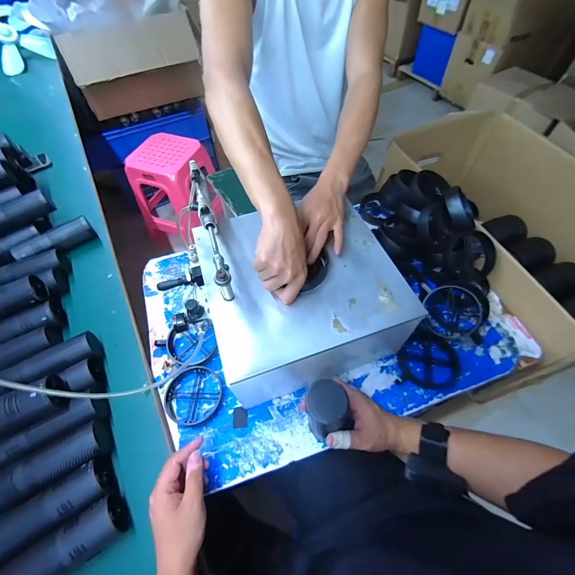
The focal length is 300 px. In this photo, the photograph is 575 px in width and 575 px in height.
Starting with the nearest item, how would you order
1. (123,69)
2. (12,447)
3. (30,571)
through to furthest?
(30,571)
(12,447)
(123,69)

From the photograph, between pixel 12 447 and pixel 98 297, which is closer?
pixel 12 447

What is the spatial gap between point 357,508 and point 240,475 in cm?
18.9

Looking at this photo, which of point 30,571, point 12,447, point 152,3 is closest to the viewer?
point 30,571

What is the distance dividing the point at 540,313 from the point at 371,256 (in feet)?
1.164

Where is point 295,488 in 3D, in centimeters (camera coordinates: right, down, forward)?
(1.3, 34.7, 51.0)

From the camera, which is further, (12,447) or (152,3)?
(152,3)

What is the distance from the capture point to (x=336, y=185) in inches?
20.20

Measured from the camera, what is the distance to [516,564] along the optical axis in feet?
0.788

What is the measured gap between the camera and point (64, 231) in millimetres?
691

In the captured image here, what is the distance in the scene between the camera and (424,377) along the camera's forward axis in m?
0.525

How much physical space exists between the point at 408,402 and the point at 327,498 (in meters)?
0.207

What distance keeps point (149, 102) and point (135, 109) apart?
7.7cm

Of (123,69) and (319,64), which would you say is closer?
(319,64)

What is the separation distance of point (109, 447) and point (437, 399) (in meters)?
0.553

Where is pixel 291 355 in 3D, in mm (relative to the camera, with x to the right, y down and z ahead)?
(6, 97, 420)

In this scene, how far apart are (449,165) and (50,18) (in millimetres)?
1721

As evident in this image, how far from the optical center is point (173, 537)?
14.14 inches

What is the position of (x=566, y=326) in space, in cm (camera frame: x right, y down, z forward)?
(48.8, 6.9, 51.6)

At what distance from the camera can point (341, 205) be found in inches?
20.45

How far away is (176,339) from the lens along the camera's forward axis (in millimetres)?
599

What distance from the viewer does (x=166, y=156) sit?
1409 millimetres

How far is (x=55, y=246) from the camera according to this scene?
0.686m
